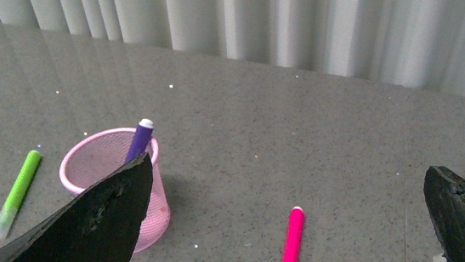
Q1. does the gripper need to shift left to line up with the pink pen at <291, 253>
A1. No.

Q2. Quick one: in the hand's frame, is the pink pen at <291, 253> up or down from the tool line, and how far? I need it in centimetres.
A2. 23.2 down

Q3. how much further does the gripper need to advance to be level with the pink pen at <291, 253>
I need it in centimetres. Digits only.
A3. 13.5

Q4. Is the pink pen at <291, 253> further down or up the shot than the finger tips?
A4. Down.

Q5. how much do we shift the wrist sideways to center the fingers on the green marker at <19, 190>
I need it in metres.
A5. 0.304 left

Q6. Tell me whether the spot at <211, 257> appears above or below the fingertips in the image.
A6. Below.

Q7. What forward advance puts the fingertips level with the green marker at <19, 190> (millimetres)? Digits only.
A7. 219

